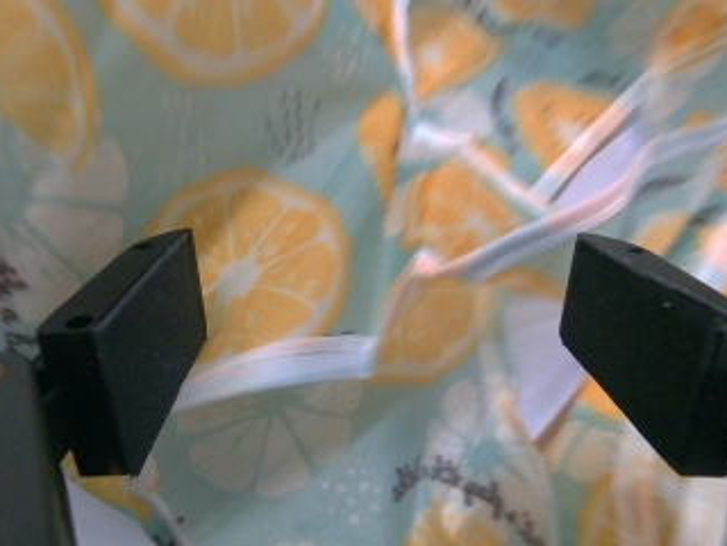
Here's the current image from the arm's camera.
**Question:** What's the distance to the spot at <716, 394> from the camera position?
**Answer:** I'd estimate 2.8 in.

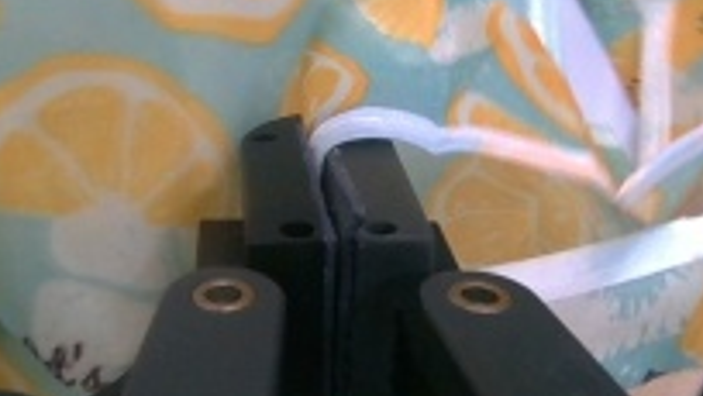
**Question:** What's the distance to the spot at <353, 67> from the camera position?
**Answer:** I'd estimate 5.0 in.

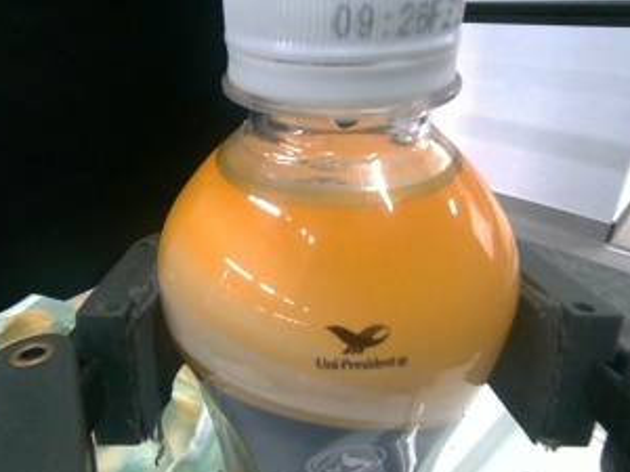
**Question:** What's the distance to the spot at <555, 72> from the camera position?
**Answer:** I'd estimate 57.3 in.

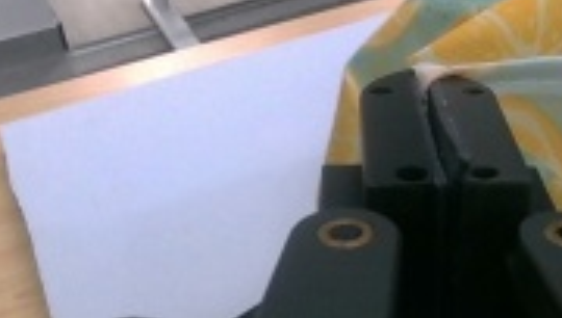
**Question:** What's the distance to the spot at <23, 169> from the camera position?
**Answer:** I'd estimate 17.3 in.

